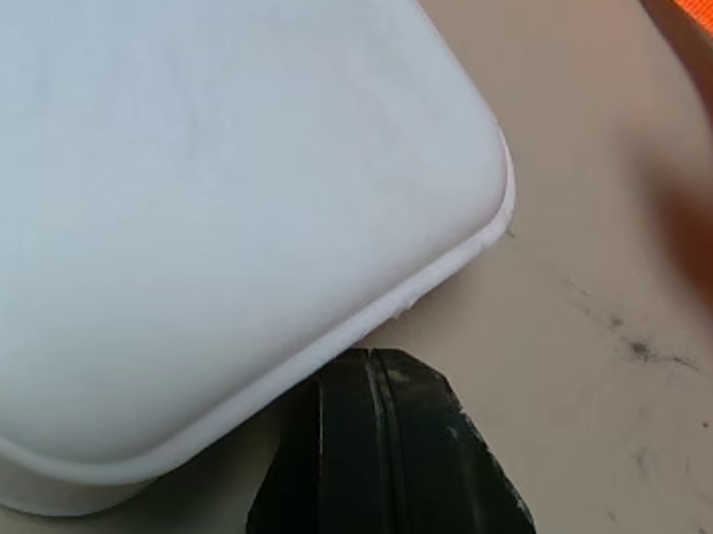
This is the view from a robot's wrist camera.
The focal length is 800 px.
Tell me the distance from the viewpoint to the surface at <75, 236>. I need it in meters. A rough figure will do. 0.09
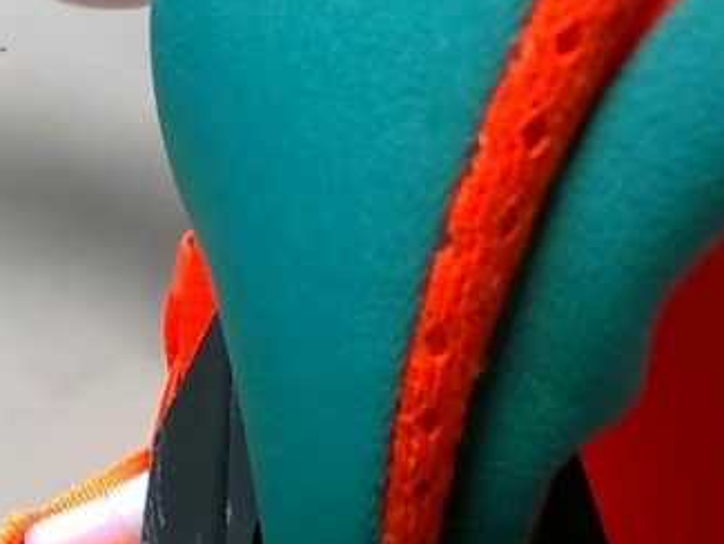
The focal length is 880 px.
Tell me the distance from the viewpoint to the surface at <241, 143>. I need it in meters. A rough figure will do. 0.07
